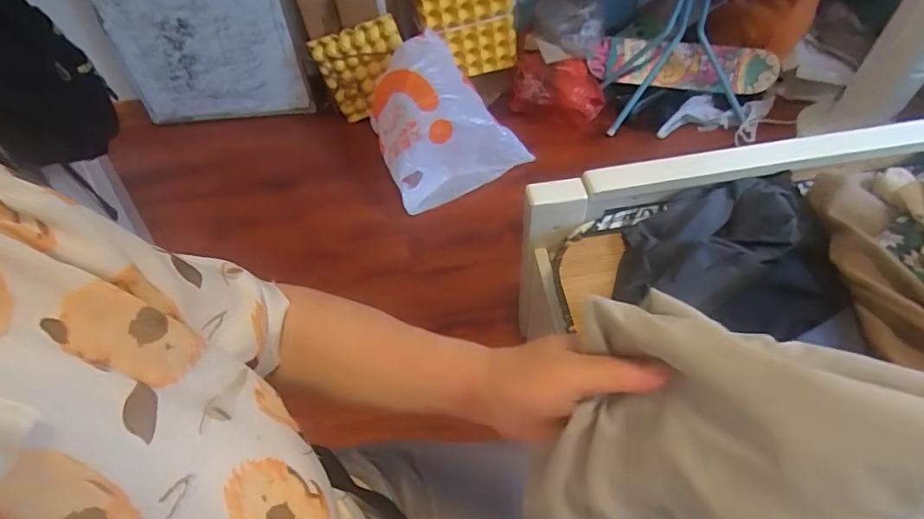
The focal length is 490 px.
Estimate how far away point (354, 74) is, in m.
1.599
